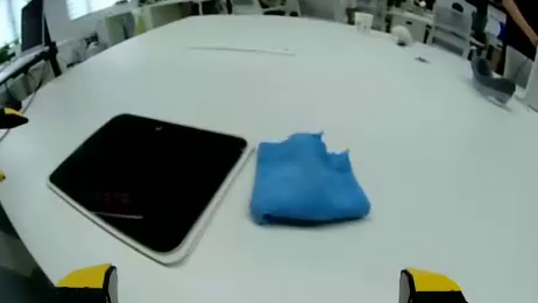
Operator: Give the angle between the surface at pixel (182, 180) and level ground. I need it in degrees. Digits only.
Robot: 1
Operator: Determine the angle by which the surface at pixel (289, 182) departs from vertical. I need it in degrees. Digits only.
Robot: 77
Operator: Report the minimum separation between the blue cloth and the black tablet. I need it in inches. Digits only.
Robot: 0.7
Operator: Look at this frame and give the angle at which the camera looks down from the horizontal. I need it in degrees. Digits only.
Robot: 40
